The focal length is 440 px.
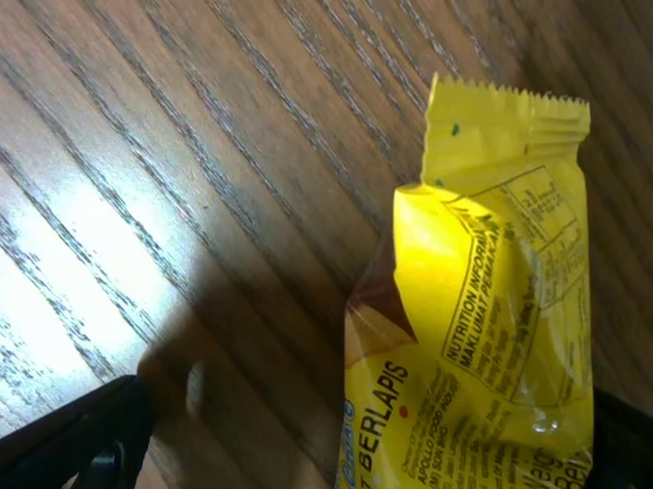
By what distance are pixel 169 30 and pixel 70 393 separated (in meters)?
0.080

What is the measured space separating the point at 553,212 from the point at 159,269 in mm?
75

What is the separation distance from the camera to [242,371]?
0.321 ft

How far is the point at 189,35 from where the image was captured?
0.084m

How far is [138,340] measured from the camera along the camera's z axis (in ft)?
0.319

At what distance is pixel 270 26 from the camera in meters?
0.084

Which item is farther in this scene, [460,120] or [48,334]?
[48,334]

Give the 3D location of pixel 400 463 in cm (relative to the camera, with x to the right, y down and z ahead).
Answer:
(1.2, 3.6, 7.2)

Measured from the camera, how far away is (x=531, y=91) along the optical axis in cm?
8.5

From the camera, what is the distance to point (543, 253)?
0.063 meters

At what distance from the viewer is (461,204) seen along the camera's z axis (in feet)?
0.208

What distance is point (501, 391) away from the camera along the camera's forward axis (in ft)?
0.221

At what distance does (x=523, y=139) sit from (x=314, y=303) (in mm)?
52

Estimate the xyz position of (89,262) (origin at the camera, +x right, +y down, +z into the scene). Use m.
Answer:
(-0.049, 0.004, 0.094)

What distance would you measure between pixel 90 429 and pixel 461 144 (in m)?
0.077

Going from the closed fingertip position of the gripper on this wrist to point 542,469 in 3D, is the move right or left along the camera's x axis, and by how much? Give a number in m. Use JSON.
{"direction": "right", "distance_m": 0.030}

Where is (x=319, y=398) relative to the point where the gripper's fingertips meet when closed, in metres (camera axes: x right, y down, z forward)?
(-0.006, 0.001, 0.004)

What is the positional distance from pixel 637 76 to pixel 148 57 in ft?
0.313

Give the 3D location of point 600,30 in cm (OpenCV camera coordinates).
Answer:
(5.3, -4.2, 8.2)

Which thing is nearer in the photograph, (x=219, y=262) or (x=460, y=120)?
(x=460, y=120)

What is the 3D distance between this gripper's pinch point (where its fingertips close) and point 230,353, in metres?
0.027

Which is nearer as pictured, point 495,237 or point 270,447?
point 495,237

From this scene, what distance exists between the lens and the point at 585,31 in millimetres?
82

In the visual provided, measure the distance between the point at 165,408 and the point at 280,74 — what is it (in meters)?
0.076
